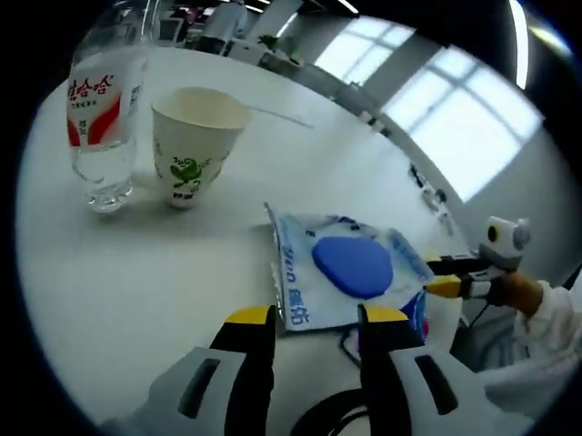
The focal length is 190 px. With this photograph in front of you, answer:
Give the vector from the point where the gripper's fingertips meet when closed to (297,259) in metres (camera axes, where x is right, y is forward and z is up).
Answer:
(-0.008, 0.036, 0.021)

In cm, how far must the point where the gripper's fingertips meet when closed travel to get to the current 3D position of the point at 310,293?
2.5

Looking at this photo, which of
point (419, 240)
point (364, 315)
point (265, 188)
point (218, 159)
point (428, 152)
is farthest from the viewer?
point (428, 152)

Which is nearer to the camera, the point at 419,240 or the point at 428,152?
the point at 419,240

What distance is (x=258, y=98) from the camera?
1.217ft

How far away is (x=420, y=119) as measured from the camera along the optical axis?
6.430 ft

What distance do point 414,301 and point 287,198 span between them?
0.192 metres

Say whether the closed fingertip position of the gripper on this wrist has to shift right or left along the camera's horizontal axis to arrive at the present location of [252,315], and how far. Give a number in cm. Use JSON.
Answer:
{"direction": "left", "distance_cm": 2.8}

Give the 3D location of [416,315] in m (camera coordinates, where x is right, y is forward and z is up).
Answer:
(0.121, 0.176, -0.103)

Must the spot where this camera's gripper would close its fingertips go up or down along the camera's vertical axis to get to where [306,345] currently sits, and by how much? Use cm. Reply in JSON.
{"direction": "down", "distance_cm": 4.3}

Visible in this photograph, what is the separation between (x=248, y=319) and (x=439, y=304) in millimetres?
377

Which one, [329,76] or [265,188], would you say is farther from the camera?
[329,76]

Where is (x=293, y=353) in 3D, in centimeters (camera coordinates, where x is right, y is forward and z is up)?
(-1.2, 11.7, -9.5)

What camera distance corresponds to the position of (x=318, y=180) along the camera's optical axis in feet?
0.932

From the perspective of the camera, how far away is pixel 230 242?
0.145 m

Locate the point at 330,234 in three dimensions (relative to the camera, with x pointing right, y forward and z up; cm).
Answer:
(2.2, 20.8, -1.2)

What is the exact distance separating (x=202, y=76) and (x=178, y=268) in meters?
0.458

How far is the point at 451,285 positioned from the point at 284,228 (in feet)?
0.673

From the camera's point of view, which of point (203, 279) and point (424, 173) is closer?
point (203, 279)

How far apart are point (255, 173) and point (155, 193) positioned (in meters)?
0.115

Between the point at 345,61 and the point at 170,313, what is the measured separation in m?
4.254

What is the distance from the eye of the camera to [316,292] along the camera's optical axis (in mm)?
153

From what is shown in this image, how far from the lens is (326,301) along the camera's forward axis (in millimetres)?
151

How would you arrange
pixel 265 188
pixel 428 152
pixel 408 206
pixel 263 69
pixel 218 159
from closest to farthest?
pixel 218 159 → pixel 265 188 → pixel 408 206 → pixel 263 69 → pixel 428 152

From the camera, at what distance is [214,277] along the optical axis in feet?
0.394

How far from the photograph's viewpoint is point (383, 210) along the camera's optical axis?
367 millimetres

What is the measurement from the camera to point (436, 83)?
5.396 ft
